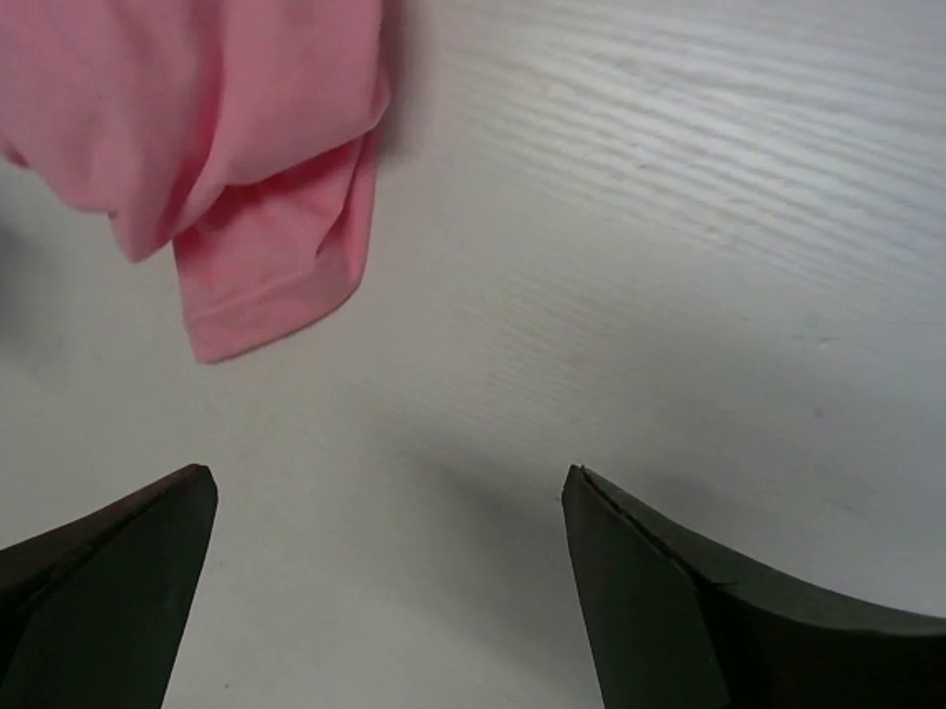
**What's the lateral misalignment of the pink cloth located at (x=207, y=123) relative to the jaws?**
Left: 6.6 cm.

**how far is the pink cloth located at (x=207, y=123) in front of gripper along the direction its pointing**
13.4 cm.

